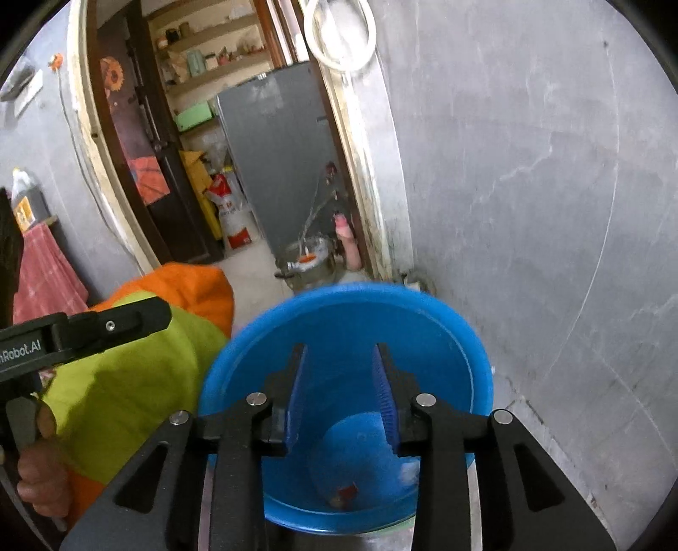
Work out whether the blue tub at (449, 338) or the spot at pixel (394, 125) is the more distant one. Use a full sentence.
Of the blue tub at (449, 338) and the spot at pixel (394, 125), the one sitting further away is the spot at pixel (394, 125).
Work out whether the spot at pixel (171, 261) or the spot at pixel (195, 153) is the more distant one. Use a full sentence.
Of the spot at pixel (171, 261) and the spot at pixel (195, 153), the one sitting further away is the spot at pixel (195, 153).
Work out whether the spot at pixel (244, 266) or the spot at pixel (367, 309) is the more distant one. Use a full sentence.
Of the spot at pixel (244, 266) and the spot at pixel (367, 309), the one sitting further away is the spot at pixel (244, 266).
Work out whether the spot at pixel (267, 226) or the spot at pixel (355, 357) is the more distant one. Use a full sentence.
Of the spot at pixel (267, 226) and the spot at pixel (355, 357), the one sitting further away is the spot at pixel (267, 226).
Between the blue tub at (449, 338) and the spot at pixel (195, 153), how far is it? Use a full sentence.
The vector from the spot at pixel (195, 153) to the blue tub at (449, 338) has a length of 65.0 inches.
